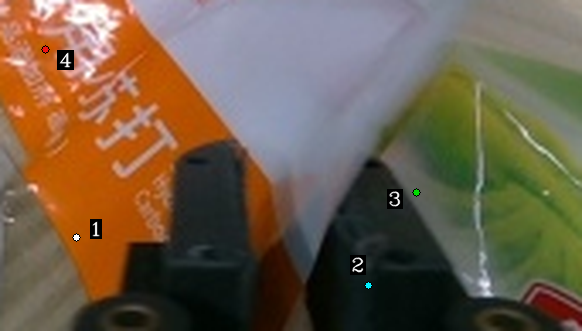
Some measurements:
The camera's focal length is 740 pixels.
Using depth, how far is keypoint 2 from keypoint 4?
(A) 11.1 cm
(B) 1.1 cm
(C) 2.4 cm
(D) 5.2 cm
A
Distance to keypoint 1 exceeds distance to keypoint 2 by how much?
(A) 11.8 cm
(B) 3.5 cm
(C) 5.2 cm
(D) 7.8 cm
C
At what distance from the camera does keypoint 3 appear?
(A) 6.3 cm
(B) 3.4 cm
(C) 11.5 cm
C
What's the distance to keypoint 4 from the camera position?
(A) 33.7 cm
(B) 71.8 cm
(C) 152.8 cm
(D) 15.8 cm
D
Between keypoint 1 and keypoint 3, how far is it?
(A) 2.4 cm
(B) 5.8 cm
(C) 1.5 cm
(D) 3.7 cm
B
